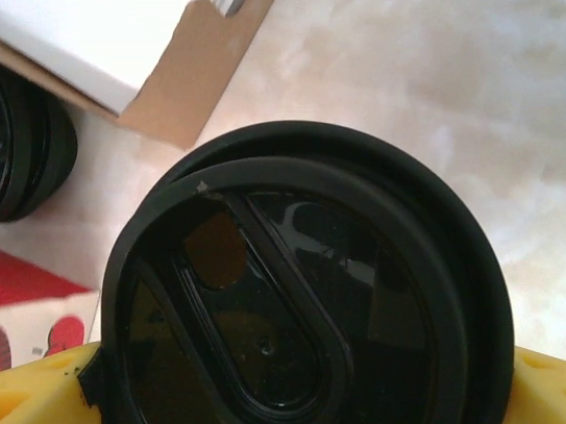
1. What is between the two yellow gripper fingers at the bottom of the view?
A round black lid
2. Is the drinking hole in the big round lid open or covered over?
I can't tell for sure from the photo whether the drinking hole is open or covered.
3. What's the range from the camera to the black lid at column 305, row 310? No need to be exact.
7 cm
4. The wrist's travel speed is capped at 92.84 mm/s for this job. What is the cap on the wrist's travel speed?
The wrist's travel speed is capped at 92.84 mm/s.
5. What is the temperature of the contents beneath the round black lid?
The photo can't show how hot or cold the contents are.
